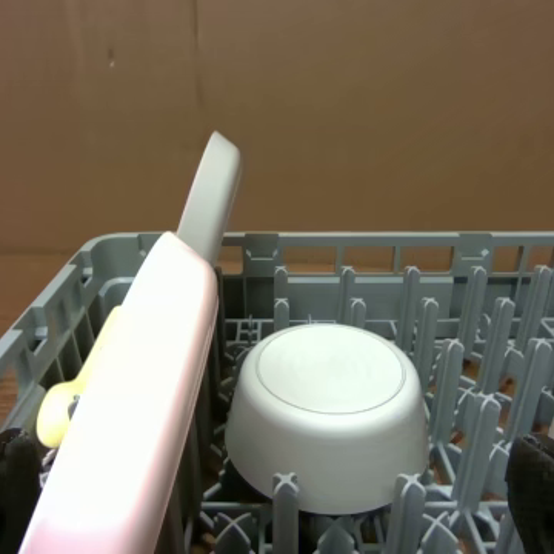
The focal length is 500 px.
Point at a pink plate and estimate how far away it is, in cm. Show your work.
Location: (131, 416)
Edges: (85, 389), (188, 429)
Apparent span = √((188 - 85)² + (429 - 389)²) = 110 px
Real span ≈ 2.5 cm
Distance from the camera = focal length × real span / apparent span = 500 × 2.5 / 110 = 11.4 cm
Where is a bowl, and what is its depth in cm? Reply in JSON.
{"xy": [323, 410], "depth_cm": 24.2}
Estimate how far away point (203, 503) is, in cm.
28.8
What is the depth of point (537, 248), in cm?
45.7
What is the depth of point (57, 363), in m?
0.349
